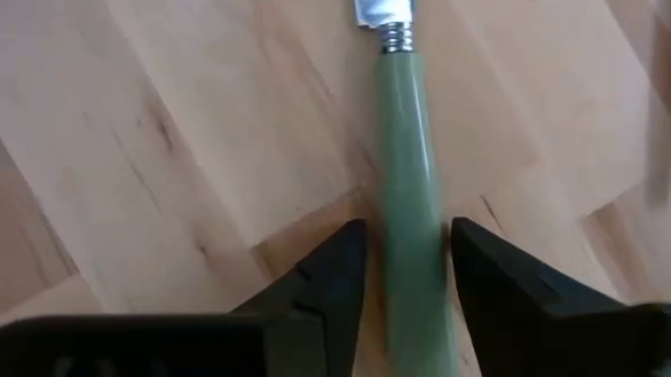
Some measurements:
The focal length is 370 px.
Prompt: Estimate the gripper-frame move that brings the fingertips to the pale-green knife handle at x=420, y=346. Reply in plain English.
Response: The three-part move needed to put the fingertips on the pale-green knife handle is 0.3 centimeters right, 2.7 centimeters down and 1.6 centimeters back.

